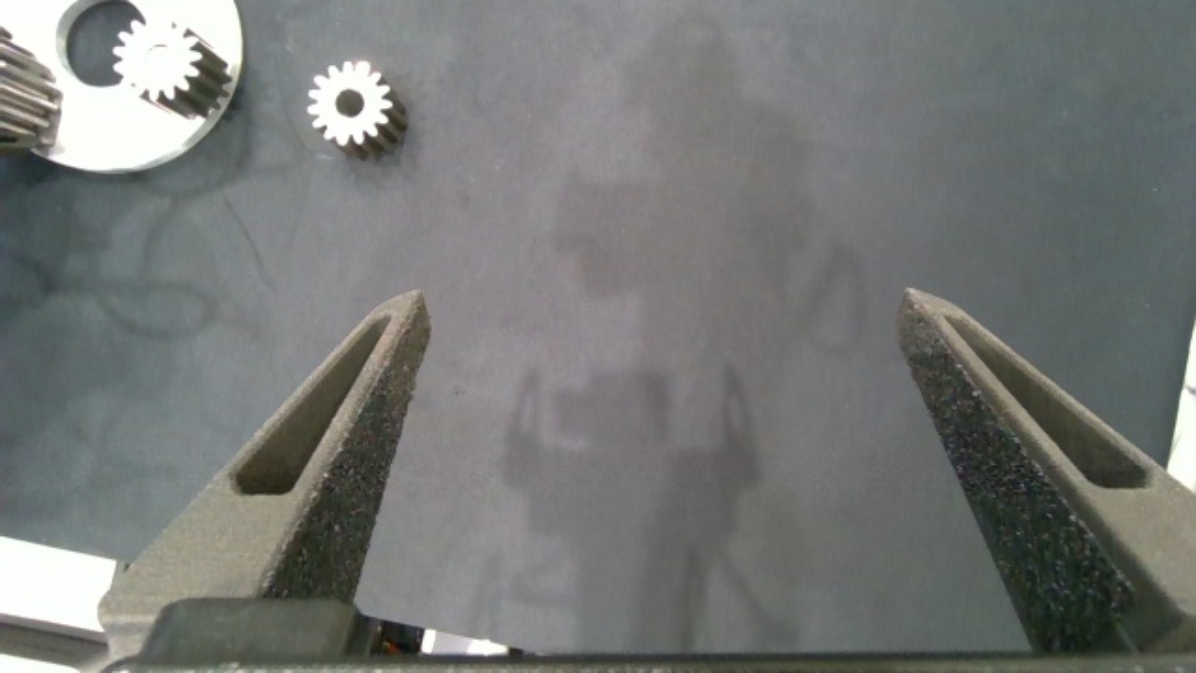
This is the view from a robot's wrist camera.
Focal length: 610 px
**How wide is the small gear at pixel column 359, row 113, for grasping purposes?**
4.1 cm

